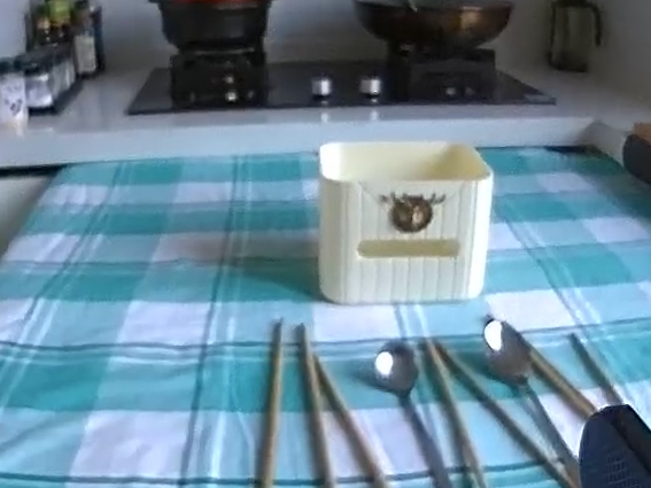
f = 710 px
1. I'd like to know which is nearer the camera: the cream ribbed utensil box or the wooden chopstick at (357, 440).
The wooden chopstick.
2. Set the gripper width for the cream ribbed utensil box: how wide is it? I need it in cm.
15.9 cm.
